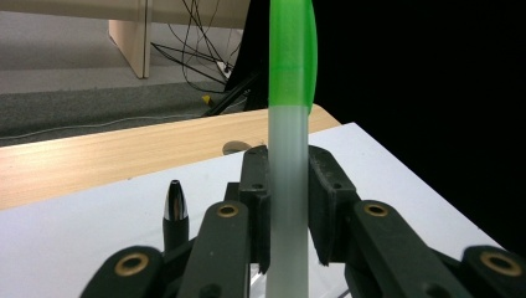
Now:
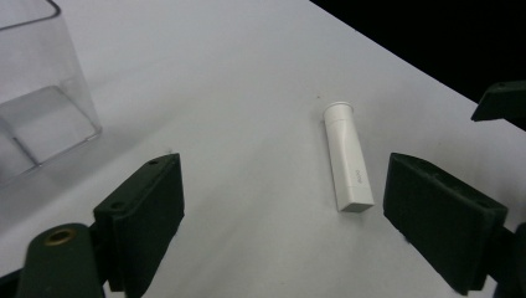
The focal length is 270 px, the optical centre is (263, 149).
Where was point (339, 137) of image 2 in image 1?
out of view
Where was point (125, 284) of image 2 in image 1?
on the gripper
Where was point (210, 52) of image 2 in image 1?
hidden
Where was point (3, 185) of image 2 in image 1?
out of view
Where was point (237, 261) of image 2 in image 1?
out of view
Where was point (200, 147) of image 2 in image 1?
out of view
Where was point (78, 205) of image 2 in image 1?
out of view
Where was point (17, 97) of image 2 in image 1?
out of view
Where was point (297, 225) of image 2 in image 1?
out of view
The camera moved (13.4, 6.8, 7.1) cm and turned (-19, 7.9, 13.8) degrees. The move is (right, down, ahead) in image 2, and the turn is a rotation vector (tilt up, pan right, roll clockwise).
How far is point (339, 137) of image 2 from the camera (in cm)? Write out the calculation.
Same point in image 1: out of view, so can't triangulate
Depth ≈ 21.3 cm
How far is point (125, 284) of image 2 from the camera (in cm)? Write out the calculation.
Same point in image 1: it moves with the camera, so can't triangulate
Depth ≈ 6.4 cm
